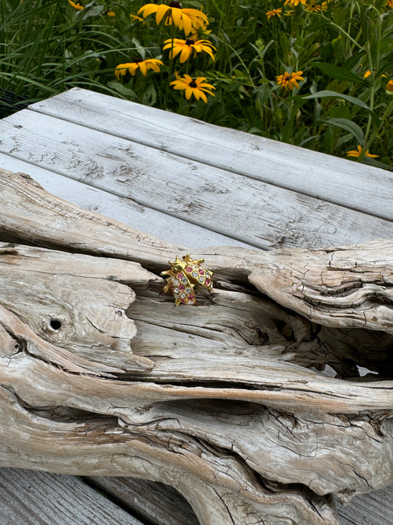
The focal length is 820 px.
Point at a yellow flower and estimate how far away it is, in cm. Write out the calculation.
Position in the image: (176, 15)
Opposite edges: (140, 8), (208, 23)
Size in the image = √((208 − 140)² + (23 − 8)²) = 70 px
Real size ≈ 9.0 cm
Distance from the camera = focal length × real size / size in the image = 820 × 9.0 / 70 = 105.4 cm
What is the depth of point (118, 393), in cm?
62.2
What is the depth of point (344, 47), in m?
1.11
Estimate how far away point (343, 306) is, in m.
0.64
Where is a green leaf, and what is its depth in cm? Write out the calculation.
Position in the image: (346, 98)
Opposite edges: (301, 97), (380, 119)
Size in the image = √((380 − 301)² + (119 − 97)²) = 82 px
Real size ≈ 9.1 cm
Distance from the camera = focal length × real size / size in the image = 820 × 9.1 / 82 = 91.0 cm
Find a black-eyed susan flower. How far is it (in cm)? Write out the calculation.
Position in the image: (187, 48)
Opposite edges: (162, 48), (214, 49)
Size in the image = √((214 − 162)² + (49 − 48)²) = 52 px
Real size ≈ 7.1 cm
Distance from the camera = focal length × real size / size in the image = 820 × 7.1 / 52 = 112.0 cm
